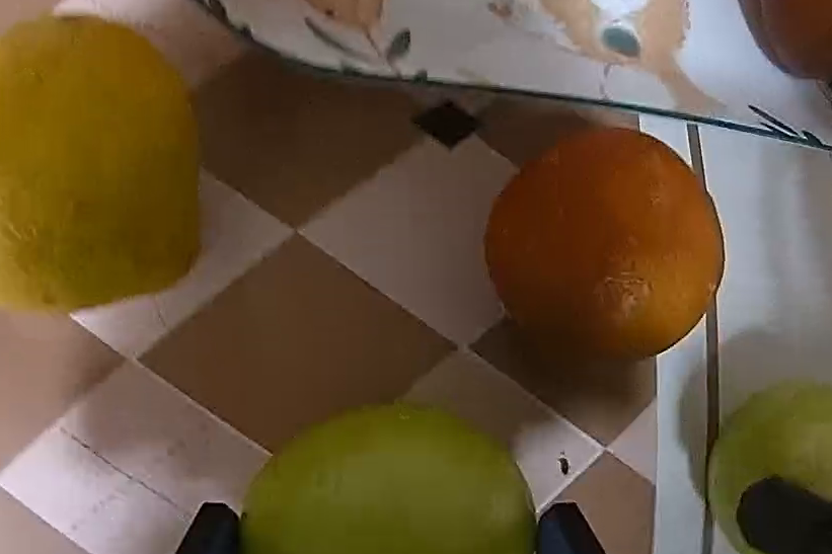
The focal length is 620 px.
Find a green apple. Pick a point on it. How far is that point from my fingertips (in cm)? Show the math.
Where the fingertips would meet: at (382, 511), depth ≈ 13.1 cm
Green apple: at (391, 528), depth ≈ 9.8 cm
Ahead = object depth - fingertip depth = 9.8 - 13.1 = -3.3 cm
Right of the fingertips ≈ 0.1 cm
Down from the fingertips ≈ -0.6 cm
Straight-line distance = sqrt(ahead^2 + right^2 + down^2) = sqrt((-3.3)^2 + 0.1^2 + (-0.6)^2) = 3.4 cm
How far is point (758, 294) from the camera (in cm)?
18.0
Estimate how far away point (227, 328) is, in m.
0.153
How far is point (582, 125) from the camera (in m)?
0.169
